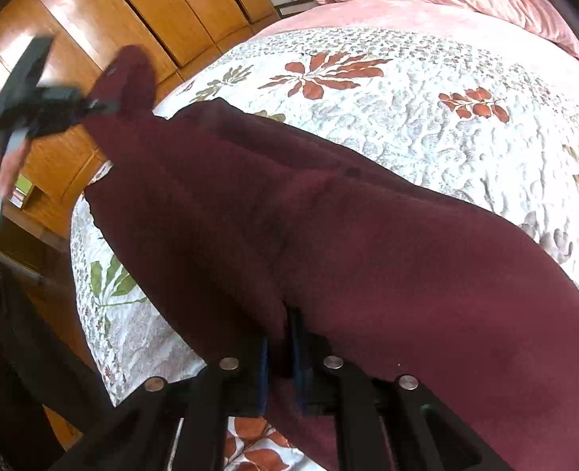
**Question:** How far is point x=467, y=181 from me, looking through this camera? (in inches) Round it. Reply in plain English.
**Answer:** In camera coordinates, point x=467, y=181 has a depth of 5 inches.

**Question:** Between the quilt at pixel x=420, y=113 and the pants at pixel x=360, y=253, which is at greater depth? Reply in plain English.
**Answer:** Given the quilt at pixel x=420, y=113 and the pants at pixel x=360, y=253, the farther one from the lens is the quilt.

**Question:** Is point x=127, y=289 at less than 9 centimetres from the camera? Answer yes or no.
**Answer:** No.

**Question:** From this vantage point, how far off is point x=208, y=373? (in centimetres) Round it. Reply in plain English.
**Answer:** The distance between the lens and point x=208, y=373 is 7 centimetres.

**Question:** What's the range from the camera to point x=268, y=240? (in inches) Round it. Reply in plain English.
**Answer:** Along the camera's viewing axis, point x=268, y=240 is 6 inches out.

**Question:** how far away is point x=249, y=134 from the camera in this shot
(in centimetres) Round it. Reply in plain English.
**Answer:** The distance between the lens and point x=249, y=134 is 21 centimetres.

